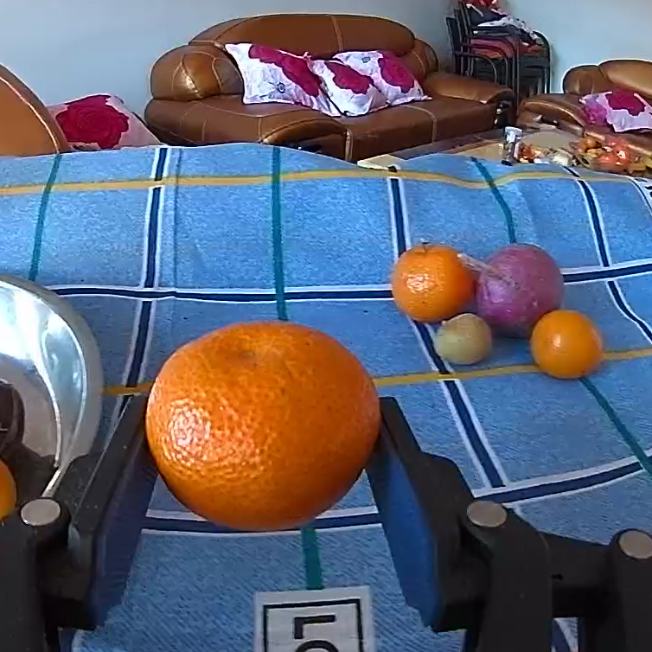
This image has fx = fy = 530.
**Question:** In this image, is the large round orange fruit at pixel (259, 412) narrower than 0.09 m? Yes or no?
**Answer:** yes

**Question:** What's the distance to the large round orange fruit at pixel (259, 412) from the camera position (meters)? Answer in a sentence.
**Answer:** From where the picture was taken, the large round orange fruit at pixel (259, 412) is about 0.092 m away.

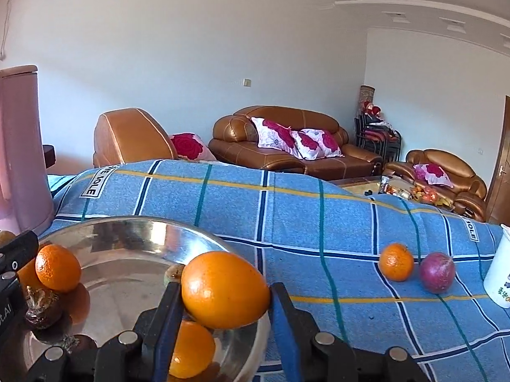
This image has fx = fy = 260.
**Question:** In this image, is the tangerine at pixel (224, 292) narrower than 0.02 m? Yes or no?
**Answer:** no

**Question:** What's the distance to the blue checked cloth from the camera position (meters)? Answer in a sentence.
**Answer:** From where the picture was taken, the blue checked cloth is about 0.301 m away.

